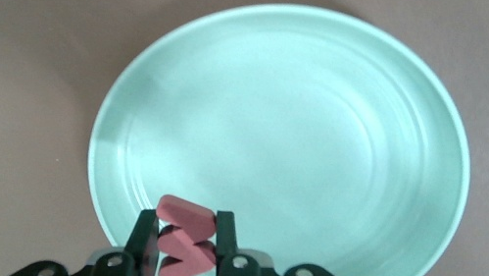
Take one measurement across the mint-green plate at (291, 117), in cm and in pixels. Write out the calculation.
True span ≈ 18.5 cm
Edge pixels: (105, 101), (467, 183)
Span in pixels = sqrt((467 - 105)^2 + (183 - 101)^2) = 371 px
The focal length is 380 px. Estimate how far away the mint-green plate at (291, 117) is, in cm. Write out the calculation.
Distance from the camera = focal length * true span / span in pixels = 380 * 18.5 / 371 = 18.9 cm
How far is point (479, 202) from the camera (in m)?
0.22
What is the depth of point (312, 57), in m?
0.19
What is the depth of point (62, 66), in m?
0.21
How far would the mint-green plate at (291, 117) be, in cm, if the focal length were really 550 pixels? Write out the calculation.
Distance from the camera = focal length * true span / span in pixels = 550 * 18.5 / 371 = 27.4 cm
